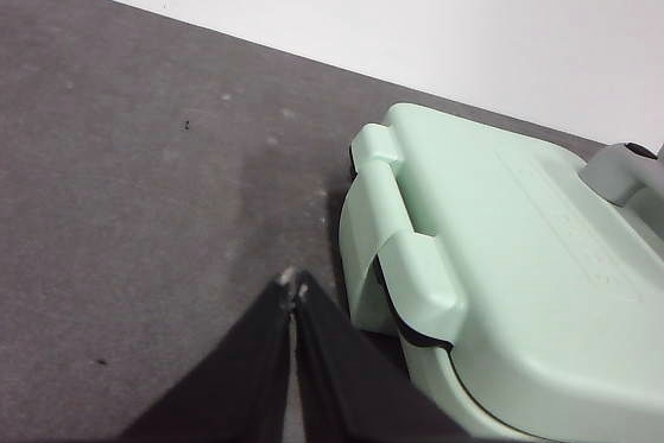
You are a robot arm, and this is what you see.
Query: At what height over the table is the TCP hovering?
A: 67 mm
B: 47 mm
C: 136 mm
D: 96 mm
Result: C
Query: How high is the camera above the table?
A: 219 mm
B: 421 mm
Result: A
